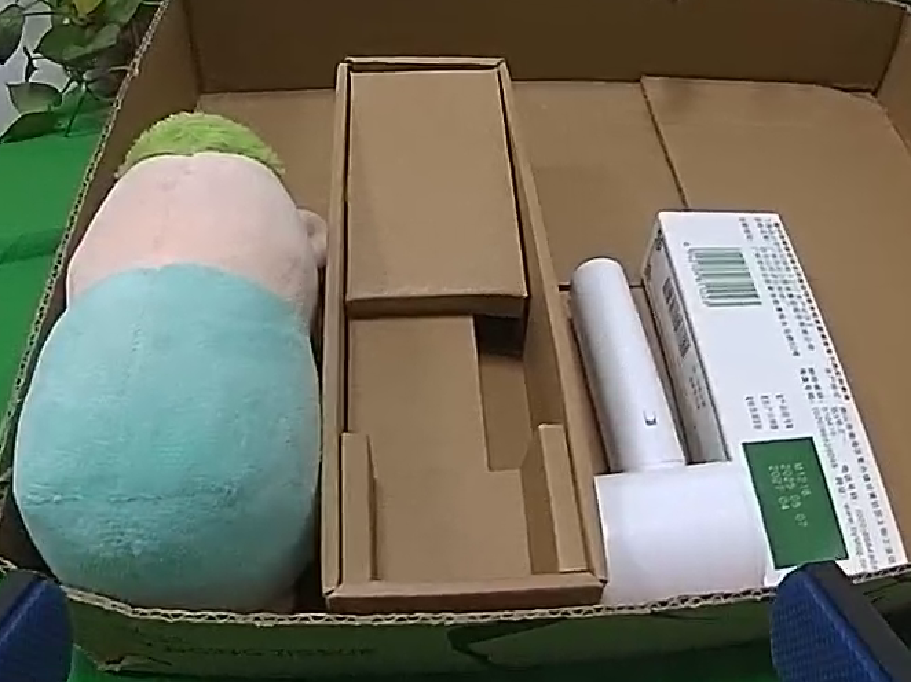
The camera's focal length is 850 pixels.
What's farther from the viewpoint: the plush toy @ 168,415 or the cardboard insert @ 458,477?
the cardboard insert
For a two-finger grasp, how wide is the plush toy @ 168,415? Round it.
8 centimeters
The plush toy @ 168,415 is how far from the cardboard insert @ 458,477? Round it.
11 centimeters
